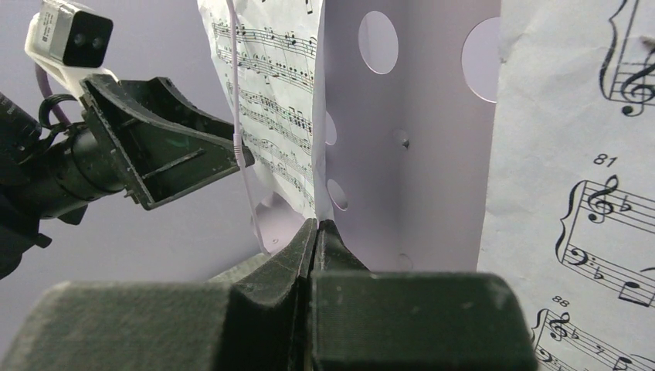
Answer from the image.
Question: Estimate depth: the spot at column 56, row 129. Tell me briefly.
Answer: Looking through the camera, the spot at column 56, row 129 is about 272 millimetres away.

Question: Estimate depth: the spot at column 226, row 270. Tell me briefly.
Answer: Looking through the camera, the spot at column 226, row 270 is about 805 millimetres away.

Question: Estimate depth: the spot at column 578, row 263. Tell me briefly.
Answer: Looking through the camera, the spot at column 578, row 263 is about 79 millimetres away.

